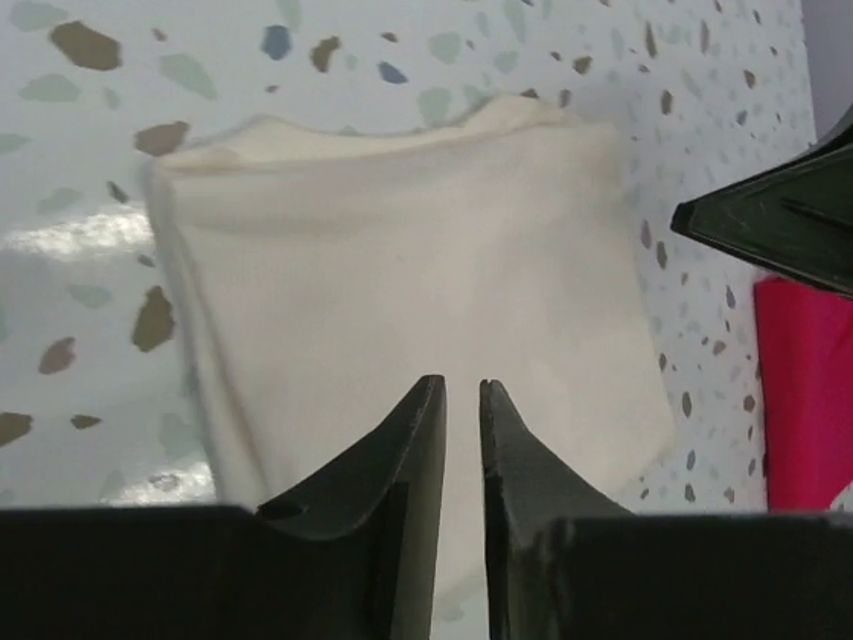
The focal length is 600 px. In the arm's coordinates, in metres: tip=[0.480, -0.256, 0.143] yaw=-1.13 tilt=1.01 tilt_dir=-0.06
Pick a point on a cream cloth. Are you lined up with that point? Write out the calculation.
Cream cloth: at (343, 268)
Where the gripper would land if lowered vertically: (277, 342)
Offset right in the image ≈ 0.031 m
Offset up in the image ≈ 0.033 m
Image right, in the arm's axes = (cos(yaw), sin(yaw)) = (cos(-1.13), sin(-1.13)) = (0.427, -0.904)
Image up, in the arm's axes = (-sin(yaw), cos(yaw)) = (0.904, 0.427)
Move = offset right · image right + offset up · image up = 0.031 · (0.427, -0.904) + 0.033 · (0.904, 0.427) = (0.043, -0.014) m
Target = tip + move = (0.480, -0.256) + (0.043, -0.014) = (0.523, -0.270) m
Length of the move = √(0.043² + (-0.014)²) = 0.045 m
Lined up (within 0.02 m)? 0.045 ≥ 0.02, so no
